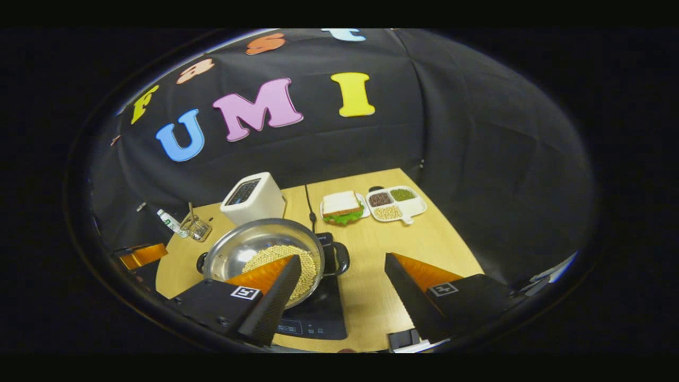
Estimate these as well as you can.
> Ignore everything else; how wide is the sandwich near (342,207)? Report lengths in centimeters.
The physical width of the sandwich near (342,207) comes out to 10.1 centimeters.
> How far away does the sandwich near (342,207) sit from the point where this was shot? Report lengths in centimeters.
Measured from the camera, the sandwich near (342,207) is 39.4 centimeters away.
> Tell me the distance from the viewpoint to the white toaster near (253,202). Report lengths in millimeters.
The estimated depth of the white toaster near (253,202) from the camera is 351 millimeters.
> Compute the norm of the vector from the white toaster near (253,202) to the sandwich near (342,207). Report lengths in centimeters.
distance from the white toaster near (253,202) to the sandwich near (342,207) is roughly 22.4 centimeters
